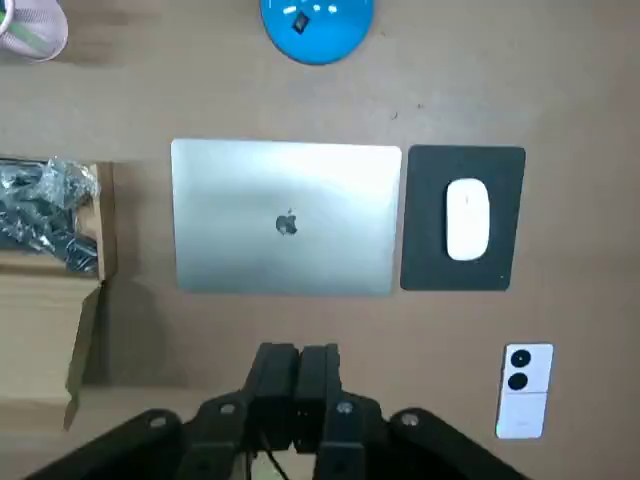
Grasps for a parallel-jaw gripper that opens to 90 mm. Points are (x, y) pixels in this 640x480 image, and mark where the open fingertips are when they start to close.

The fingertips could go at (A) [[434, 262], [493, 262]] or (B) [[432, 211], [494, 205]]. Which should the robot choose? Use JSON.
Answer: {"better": "B", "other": "slips"}

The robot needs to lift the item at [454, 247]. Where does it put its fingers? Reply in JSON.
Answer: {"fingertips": [[436, 238], [491, 203]]}

